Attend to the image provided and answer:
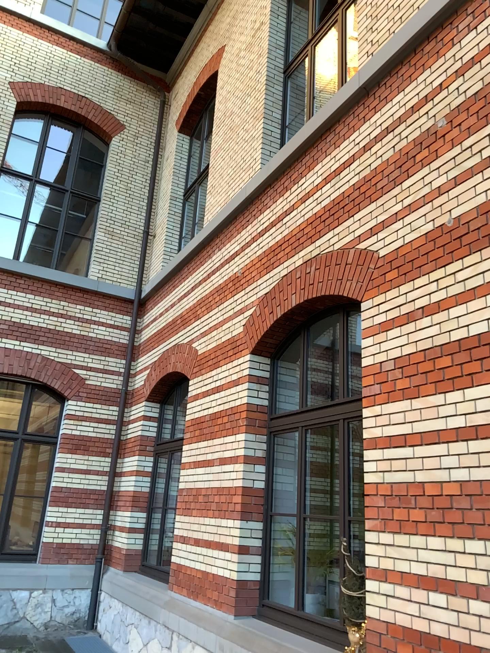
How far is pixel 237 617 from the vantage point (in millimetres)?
4746

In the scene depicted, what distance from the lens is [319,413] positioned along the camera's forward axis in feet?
14.9

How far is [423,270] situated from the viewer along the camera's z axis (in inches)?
136

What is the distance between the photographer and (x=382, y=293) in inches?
149

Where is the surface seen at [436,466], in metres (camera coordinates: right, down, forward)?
(1.08, 0.83, 3.05)

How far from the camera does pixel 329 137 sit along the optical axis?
489 centimetres

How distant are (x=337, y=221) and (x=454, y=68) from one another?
1.42 meters

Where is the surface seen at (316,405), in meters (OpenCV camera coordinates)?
(0.61, 0.73, 4.59)

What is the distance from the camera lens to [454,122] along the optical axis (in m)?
3.50

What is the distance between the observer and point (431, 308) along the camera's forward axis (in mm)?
3326

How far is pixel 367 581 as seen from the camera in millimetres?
3293

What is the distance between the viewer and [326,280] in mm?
4484

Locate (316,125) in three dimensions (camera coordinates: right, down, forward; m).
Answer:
(0.64, -1.73, 4.81)

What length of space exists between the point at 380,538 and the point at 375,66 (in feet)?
11.6

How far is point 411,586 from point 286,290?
8.69 ft

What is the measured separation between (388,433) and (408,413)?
0.21 metres

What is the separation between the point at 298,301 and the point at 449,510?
2320 mm

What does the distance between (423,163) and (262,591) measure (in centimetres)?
365
